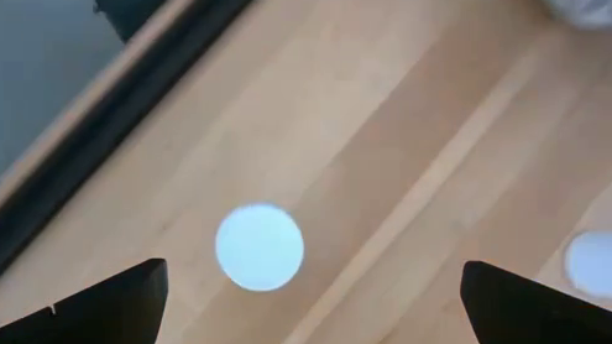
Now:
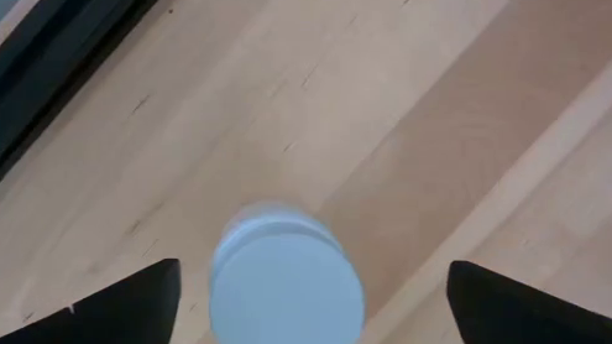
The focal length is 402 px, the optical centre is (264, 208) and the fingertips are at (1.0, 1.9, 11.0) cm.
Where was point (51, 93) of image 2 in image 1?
[110, 140]
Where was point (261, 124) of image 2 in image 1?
[243, 159]
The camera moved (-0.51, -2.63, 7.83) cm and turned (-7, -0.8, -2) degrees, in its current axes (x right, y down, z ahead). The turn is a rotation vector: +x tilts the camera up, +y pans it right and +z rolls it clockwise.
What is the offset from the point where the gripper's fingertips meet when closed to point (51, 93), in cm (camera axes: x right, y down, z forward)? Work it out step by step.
Same point in image 1: (110, 140)
Lens distortion: small
Without the rotation = (110, 140) rotated by (7, 0.8, 2) degrees = (115, 83)
Parallax in x = 115 − 51 = 64 px
Pixels from centre = 115 − 264 = -149 px
Depth = (focal length × move right − pixels from centre × move ahead) / parallax = (402 × (-0.51) − (-149) × 7.83) / 64 = (-205.02 − (-1166.67)) / 64 = 961.65 / 64 = 15.0 cm
Right of the camera = (x − centre x) × depth / focal length = (51 − 264) × 15.0 / 402 = -7.9 cm
Down from the camera = (y − centre y) × depth / focal length = (93 − 208) × 15.0 / 402 = -4.3 cm
From the fingertips = (right, down, depth) − fingertips = (-7.9, -4.3, 15.0) − (1.0, 1.9, 11.0) = (-8.9, -6.2, 4.0) cm
Between the fingers? no
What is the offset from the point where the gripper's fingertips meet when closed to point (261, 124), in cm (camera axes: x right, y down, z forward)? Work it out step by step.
Same point in image 1: (243, 159)
Lens distortion: small, but there's too little parallax to triangulate reliably
Depth ≈ 16.0 cm
Right of the camera = (x − centre x) × depth / focal length = (261 − 264) × 16.0 / 402 = -0.1 cm
Down from the camera = (y − centre y) × depth / focal length = (124 − 208) × 16.0 / 402 = -3.3 cm
From the fingertips = (right, down, depth) − fingertips = (-0.1, -3.3, 16.0) − (1.0, 1.9, 11.0) = (-1.1, -5.2, 5.0) cm
Between the fingers? no
